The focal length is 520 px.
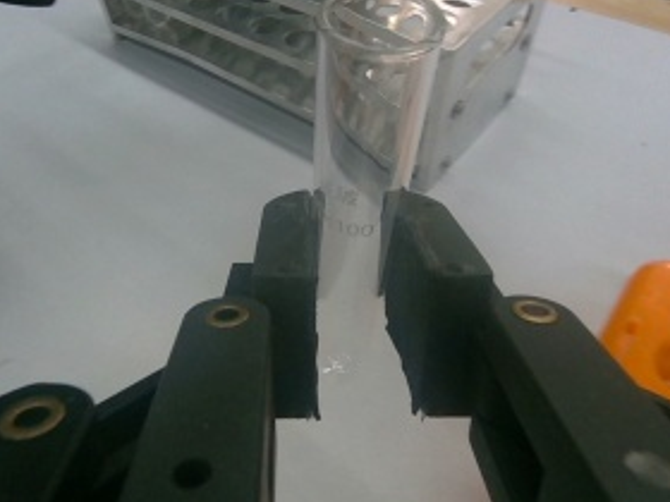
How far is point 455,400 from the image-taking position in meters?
0.086

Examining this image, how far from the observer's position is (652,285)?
0.156 meters

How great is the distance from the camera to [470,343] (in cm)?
8.2

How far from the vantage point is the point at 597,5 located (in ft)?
1.331

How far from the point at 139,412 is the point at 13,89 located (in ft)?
1.021

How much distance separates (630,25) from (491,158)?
0.570 feet

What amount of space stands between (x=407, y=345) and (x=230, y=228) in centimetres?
15.8

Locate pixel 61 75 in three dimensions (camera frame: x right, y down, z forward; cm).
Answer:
(-17.0, -10.9, 31.2)

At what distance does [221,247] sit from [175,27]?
0.506ft

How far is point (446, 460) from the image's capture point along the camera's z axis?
0.171m

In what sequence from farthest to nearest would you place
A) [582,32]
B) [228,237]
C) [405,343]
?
[582,32] → [228,237] → [405,343]

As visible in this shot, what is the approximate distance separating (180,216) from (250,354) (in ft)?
0.608

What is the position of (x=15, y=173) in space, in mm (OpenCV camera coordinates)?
(-163, -40, 256)

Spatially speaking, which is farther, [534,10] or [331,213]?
[534,10]

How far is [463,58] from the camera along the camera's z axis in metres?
0.202

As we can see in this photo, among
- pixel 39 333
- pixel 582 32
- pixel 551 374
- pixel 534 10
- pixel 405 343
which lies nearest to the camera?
pixel 551 374

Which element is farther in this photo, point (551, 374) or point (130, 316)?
point (130, 316)

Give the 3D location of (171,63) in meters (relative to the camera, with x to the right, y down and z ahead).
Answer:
(-0.103, -0.118, 0.320)

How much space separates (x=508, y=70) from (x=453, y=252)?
0.210 meters

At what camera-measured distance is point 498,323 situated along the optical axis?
7.4 cm

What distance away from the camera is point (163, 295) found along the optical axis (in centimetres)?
21.1

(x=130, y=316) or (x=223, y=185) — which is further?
(x=223, y=185)

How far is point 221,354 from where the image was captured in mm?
66
